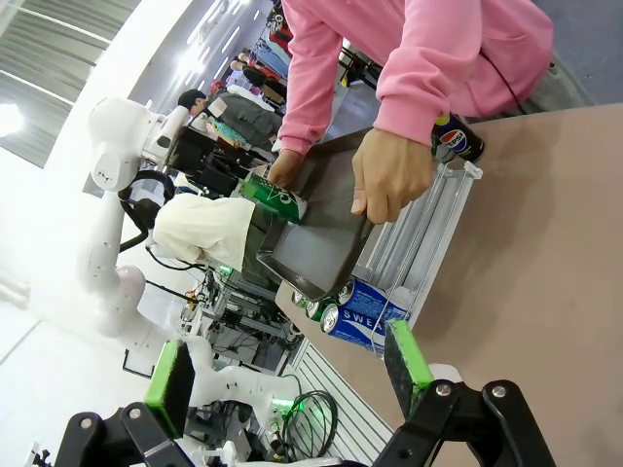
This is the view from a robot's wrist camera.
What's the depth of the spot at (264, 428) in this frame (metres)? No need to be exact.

Roughly 1.06 metres from the viewpoint.

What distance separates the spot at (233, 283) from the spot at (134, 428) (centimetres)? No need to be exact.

I'd say 277 centimetres.

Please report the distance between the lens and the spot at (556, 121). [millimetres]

Close to 461 millimetres.

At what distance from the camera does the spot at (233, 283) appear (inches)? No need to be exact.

It's roughly 109 inches from the lens.

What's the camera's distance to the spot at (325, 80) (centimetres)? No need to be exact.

Close to 75 centimetres.

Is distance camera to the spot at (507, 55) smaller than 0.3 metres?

No

